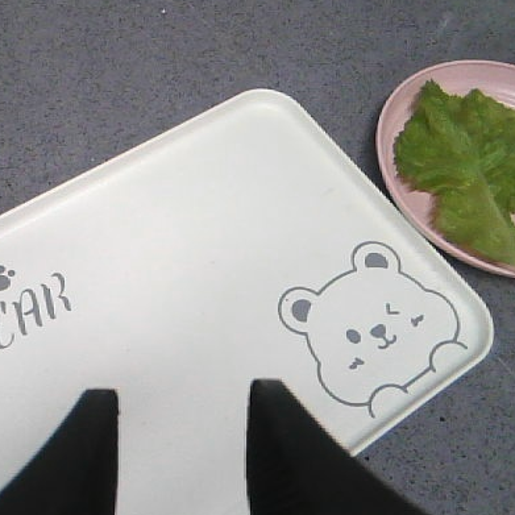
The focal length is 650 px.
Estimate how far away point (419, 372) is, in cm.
42.8
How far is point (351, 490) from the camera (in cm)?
8.1
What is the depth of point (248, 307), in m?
0.439
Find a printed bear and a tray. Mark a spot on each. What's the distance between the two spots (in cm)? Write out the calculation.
Printed bear: at (373, 327), depth ≈ 44.0 cm
Tray: at (229, 254), depth ≈ 45.5 cm
Difference in the image plane ≈ 10.7 cm
Depth difference = 45.5 − 44.0 = 1.5 cm
Total distance = √(difference in the image plane² + depth difference²) = √(10.7² + 1.5²) = 10.8 cm
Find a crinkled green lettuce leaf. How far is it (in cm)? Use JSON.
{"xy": [466, 149], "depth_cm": 48.8}
